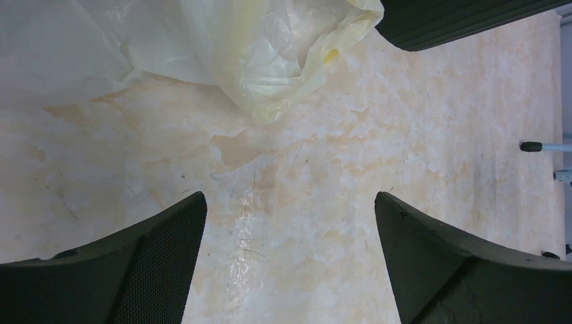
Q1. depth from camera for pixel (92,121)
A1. 18.1 cm

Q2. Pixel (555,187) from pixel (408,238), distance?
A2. 73.2 cm

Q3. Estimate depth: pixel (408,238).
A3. 10.8 cm

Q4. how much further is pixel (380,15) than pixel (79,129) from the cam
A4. 9.8 cm

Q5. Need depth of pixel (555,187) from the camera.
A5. 61.8 cm

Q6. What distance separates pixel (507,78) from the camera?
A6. 51.9 cm

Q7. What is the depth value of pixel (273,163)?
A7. 25.0 cm

